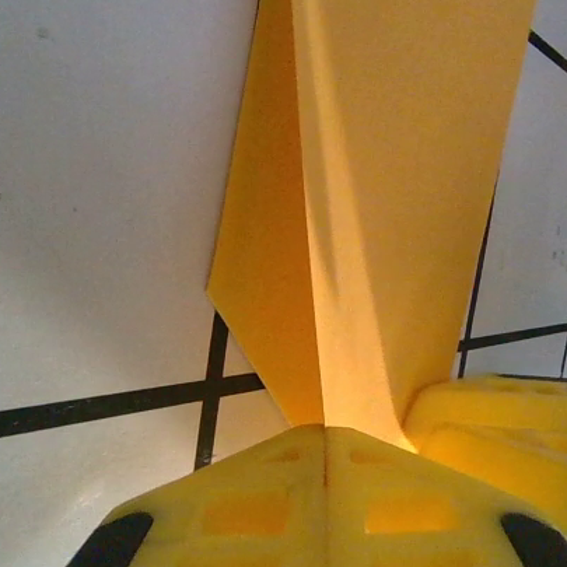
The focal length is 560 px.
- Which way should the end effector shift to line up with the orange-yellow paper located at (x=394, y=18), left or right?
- Right.
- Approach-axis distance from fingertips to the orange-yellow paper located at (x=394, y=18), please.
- Estimated 6.5 centimeters.
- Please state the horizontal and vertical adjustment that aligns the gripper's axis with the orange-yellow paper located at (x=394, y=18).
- Move the gripper 1.6 centimeters to the right and 6.4 centimeters up.
